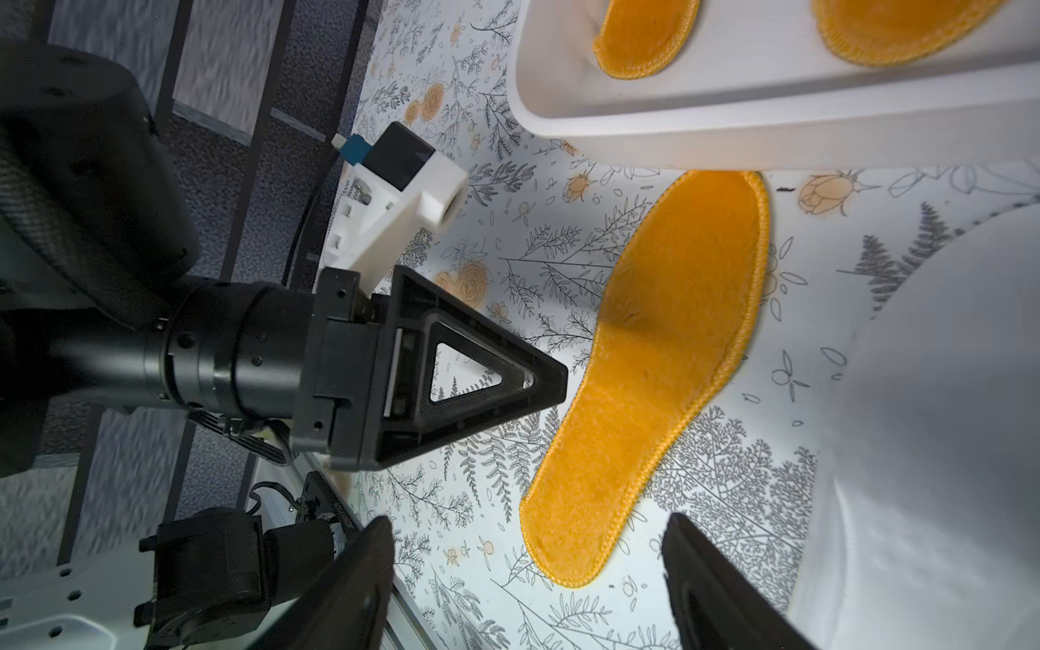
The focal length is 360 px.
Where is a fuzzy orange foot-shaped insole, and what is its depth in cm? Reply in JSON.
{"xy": [684, 287], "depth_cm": 19.2}
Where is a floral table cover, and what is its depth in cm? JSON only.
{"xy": [525, 255], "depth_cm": 27.5}
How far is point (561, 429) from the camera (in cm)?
23.0
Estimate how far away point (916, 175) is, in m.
0.146
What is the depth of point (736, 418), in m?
0.172
